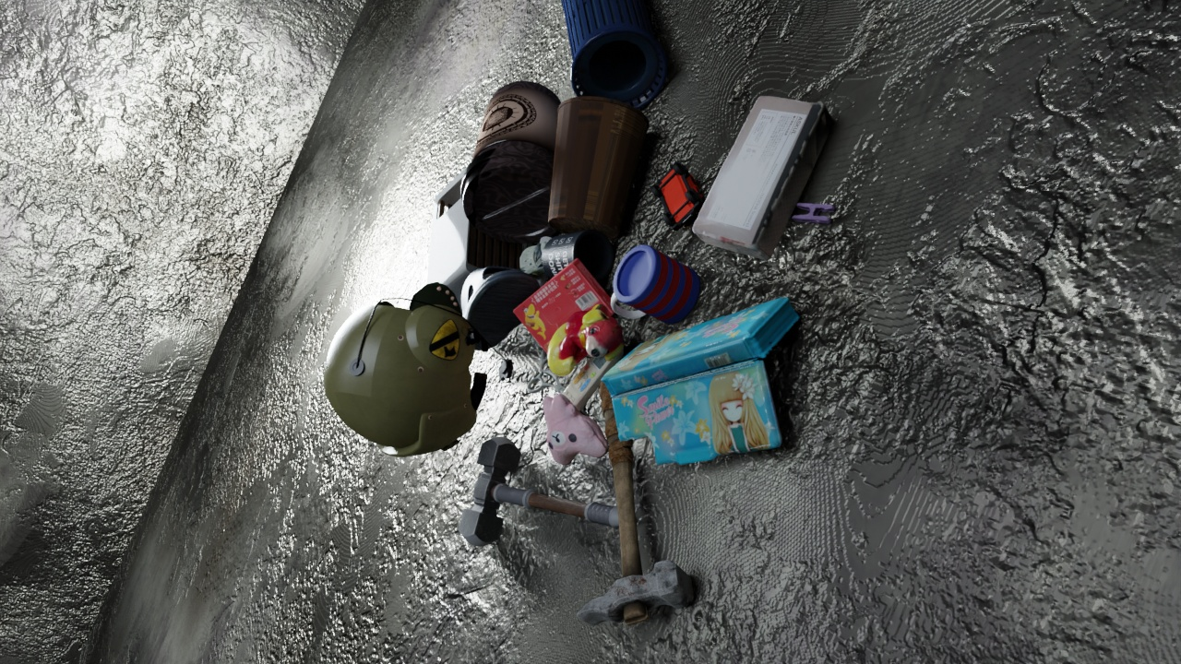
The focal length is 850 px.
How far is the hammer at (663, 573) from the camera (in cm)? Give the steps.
Opposite edges: (603, 385), (582, 618)
Real span parallel to the image plane ≈ 26.9 cm
Apparent span = √((603 - 582)² + (618 - 385)²) = 234 px
Depth = focal length × real span / apparent span = 850 × 26.9 / 234 = 97.7 cm
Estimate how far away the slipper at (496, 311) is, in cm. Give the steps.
Opposite edges: (523, 272), (484, 345)
Real span parallel to the image plane ≈ 12.5 cm
Apparent span = √((523 - 484)² + (345 - 272)²) = 83 px
Depth = focal length × real span / apparent span = 850 × 12.5 / 83 = 128.0 cm
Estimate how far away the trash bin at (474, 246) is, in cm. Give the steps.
Opposite edges: (448, 184), (516, 268)
Real span parallel to the image plane ≈ 17.9 cm
Apparent span = √((516 - 448)² + (268 - 184)²) = 108 px
Depth = focal length × real span / apparent span = 850 × 17.9 / 108 = 140.9 cm
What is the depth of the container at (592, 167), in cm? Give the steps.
Opposite edges: (605, 98), (588, 228)
Real span parallel to the image plane ≈ 18.6 cm
Apparent span = √((605 - 588)² + (228 - 98)²) = 131 px
Depth = focal length × real span / apparent span = 850 × 18.6 / 131 = 120.7 cm
